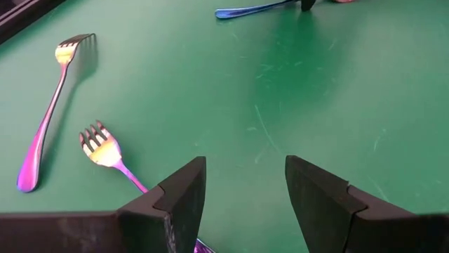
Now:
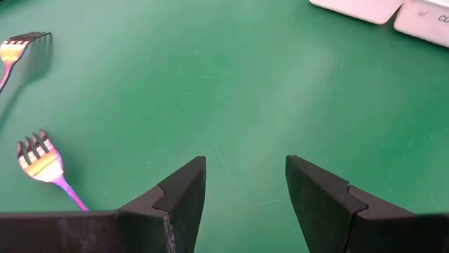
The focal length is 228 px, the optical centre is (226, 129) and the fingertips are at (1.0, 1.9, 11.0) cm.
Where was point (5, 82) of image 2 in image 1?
[63, 81]
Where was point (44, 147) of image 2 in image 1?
[103, 135]
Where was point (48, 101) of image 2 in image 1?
[101, 95]
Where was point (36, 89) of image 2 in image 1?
[89, 85]
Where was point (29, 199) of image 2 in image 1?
[95, 183]
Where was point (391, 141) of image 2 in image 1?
out of view
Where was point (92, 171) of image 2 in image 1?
[146, 155]
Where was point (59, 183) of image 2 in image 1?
[119, 167]
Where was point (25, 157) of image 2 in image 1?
[88, 145]
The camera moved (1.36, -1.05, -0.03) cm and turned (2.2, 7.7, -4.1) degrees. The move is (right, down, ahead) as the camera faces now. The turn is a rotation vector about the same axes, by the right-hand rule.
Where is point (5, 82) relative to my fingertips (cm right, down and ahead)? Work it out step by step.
Same point in image 1: (63, 81)
Lens distortion: small, but the parallax is too slight for a reliable depth
Depth by eye ≈ 22.6 cm
Right of the camera ≈ -22.2 cm
Down from the camera ≈ -4.7 cm
Offset = (right, down, depth) - fingertips = (-22.2, -4.7, 22.6) - (1.0, 1.9, 11.0) = (-23.2, -6.6, 11.6) cm
If I closed now, would that point be between the fingertips? no
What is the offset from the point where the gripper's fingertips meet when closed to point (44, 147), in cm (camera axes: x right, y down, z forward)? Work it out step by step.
Same point in image 1: (103, 135)
Lens distortion: small, but the parallax is too slight for a reliable depth
Depth by eye ≈ 18.1 cm
Right of the camera ≈ -14.7 cm
Down from the camera ≈ 1.4 cm
Offset = (right, down, depth) - fingertips = (-14.7, 1.4, 18.1) - (1.0, 1.9, 11.0) = (-15.7, -0.5, 7.1) cm
If I closed now, would that point be between the fingertips? no
